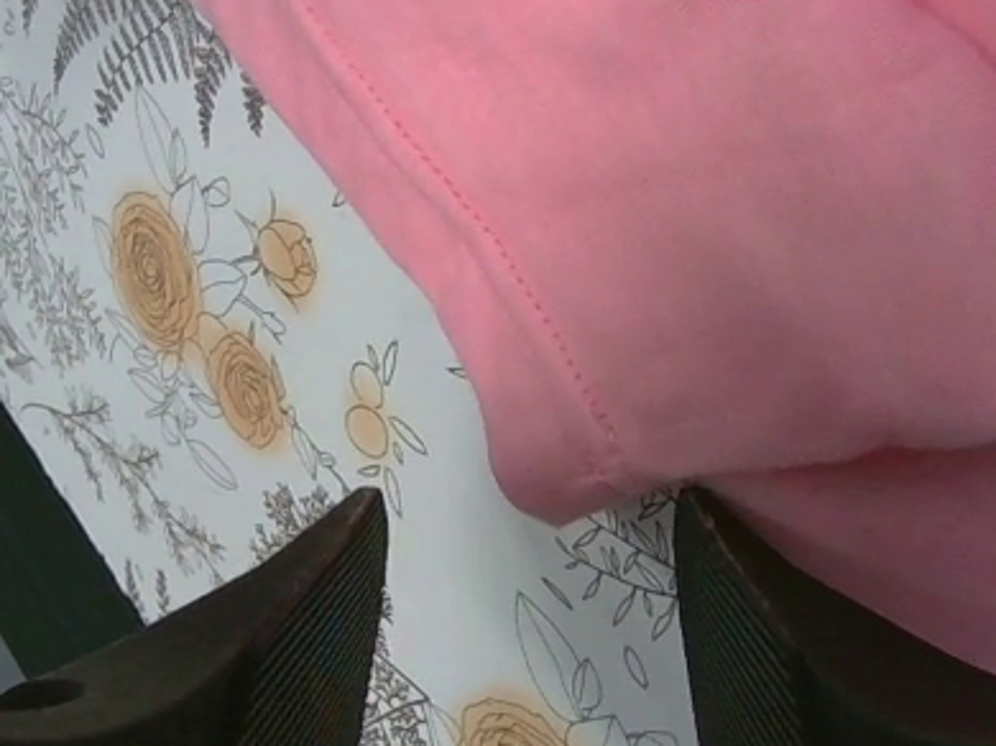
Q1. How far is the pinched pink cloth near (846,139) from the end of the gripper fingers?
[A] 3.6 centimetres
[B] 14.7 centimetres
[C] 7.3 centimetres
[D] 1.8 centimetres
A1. C

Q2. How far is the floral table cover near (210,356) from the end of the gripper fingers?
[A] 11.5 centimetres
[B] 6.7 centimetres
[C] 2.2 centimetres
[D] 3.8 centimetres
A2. A

